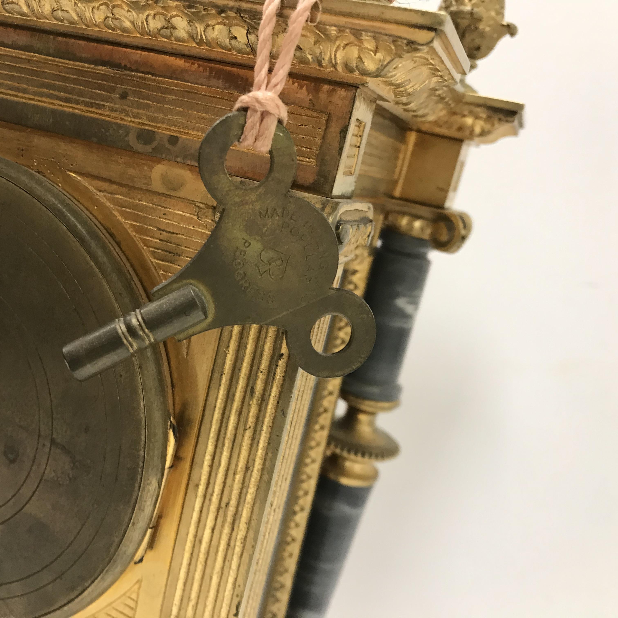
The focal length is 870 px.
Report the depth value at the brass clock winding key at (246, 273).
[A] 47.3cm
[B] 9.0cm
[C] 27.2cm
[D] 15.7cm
D

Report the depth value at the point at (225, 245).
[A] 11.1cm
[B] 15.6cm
B

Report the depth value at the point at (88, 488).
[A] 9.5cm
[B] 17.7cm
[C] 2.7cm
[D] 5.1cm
B

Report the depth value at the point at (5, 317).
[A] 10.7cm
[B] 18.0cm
B

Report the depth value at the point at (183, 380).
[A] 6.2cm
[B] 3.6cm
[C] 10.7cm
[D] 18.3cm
D

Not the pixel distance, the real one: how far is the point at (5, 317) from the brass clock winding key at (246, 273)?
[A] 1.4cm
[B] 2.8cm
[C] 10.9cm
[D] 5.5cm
D

